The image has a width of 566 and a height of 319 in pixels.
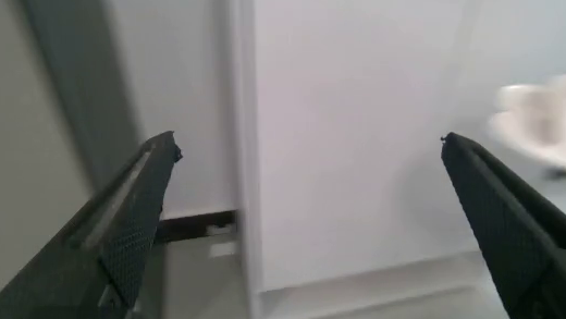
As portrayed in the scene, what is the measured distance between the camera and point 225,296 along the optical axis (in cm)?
74.1

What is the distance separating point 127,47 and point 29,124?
0.27 meters

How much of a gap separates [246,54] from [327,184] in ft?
0.73

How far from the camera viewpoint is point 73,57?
0.39m

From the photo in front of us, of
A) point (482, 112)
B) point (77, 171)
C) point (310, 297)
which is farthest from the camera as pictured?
point (310, 297)

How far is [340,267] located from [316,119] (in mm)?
327

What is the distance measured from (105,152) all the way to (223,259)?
17.25 inches

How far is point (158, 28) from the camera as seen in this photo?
1.827ft

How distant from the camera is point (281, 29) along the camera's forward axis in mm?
346

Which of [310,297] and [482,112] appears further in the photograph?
[310,297]

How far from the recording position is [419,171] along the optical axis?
1.742 ft

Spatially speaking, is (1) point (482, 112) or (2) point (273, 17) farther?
(1) point (482, 112)

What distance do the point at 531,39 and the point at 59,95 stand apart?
0.53m

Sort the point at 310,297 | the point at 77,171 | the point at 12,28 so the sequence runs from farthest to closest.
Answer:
the point at 310,297 → the point at 77,171 → the point at 12,28

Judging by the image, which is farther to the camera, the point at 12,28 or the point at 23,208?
the point at 23,208

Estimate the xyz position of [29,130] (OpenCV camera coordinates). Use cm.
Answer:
(-25.0, -2.9, 34.7)

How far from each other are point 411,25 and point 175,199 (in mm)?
601

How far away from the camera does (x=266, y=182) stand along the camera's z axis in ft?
1.53

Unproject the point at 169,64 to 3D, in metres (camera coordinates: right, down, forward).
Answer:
(-0.192, -0.160, 0.597)

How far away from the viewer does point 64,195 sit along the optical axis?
0.40 metres

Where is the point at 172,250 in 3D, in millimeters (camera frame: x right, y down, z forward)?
(-256, 212, 821)

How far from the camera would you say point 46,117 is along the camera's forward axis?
13.49 inches

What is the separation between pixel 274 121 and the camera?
41.2 cm
